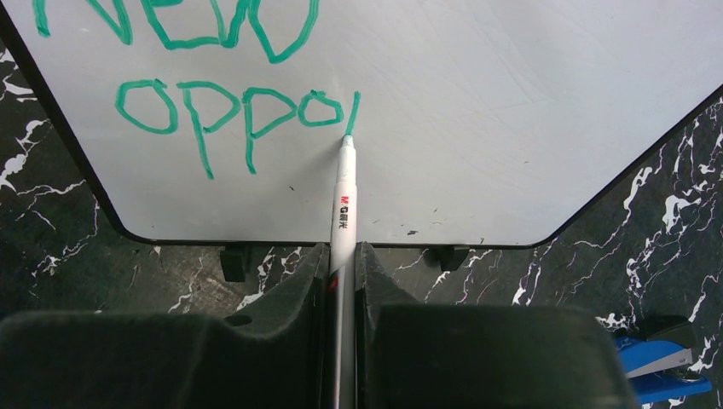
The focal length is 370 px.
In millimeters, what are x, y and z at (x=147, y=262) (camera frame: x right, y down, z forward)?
(-145, 36, 248)

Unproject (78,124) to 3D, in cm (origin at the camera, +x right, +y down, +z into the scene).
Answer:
(-12.0, -3.5, 15.4)

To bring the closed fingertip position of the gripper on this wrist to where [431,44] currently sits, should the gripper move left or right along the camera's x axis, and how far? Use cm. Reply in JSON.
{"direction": "right", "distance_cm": 3.5}

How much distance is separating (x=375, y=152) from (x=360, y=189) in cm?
2.9

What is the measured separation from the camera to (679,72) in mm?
162

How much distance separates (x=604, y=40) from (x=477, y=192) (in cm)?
9.8

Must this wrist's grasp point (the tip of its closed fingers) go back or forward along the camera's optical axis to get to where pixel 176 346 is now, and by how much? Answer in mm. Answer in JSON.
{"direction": "back", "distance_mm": 110}

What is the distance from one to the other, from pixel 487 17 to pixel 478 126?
5.4 cm

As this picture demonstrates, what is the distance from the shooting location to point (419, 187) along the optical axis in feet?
0.697

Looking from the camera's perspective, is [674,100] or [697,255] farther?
[697,255]

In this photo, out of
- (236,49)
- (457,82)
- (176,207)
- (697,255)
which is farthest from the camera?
(697,255)

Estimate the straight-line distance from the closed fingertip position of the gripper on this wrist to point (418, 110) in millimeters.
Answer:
72

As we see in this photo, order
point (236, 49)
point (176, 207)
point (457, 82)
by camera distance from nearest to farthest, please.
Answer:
point (236, 49) < point (457, 82) < point (176, 207)

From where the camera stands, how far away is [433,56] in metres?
0.145

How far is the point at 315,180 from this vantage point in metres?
0.199

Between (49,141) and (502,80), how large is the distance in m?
0.270

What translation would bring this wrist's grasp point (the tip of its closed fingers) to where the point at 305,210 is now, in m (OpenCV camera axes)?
(-0.026, -0.016, 0.071)

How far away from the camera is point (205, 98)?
0.151m

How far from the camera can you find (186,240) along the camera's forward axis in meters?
0.232

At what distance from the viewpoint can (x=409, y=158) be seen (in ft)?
0.628

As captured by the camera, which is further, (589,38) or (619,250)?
(619,250)

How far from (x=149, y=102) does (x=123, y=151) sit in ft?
0.113

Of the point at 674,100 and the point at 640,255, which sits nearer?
the point at 674,100

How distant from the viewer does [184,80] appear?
5.64 inches

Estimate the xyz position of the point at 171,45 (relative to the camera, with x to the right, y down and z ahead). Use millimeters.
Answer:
(-68, -58, 131)

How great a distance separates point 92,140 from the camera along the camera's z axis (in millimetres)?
162

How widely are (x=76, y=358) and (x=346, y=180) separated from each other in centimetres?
12.8
